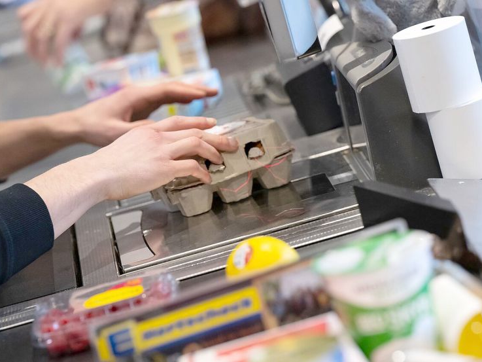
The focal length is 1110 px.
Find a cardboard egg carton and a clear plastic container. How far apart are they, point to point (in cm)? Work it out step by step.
Cardboard egg carton: at (235, 167), depth ≈ 122.6 cm
Clear plastic container: at (95, 306), depth ≈ 98.6 cm
Difference in the image plane ≈ 17.5 cm
Depth difference = 122.6 - 98.6 = 24.0 cm
Straight-line distance = sqrt(difference in the image plane^2 + depth difference^2) = sqrt(17.5^2 + 24.0^2) = 29.7 cm
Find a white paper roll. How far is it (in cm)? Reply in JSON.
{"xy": [438, 64], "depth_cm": 107.9}
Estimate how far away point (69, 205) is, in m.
1.140
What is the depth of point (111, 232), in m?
1.264
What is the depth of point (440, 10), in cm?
118.1
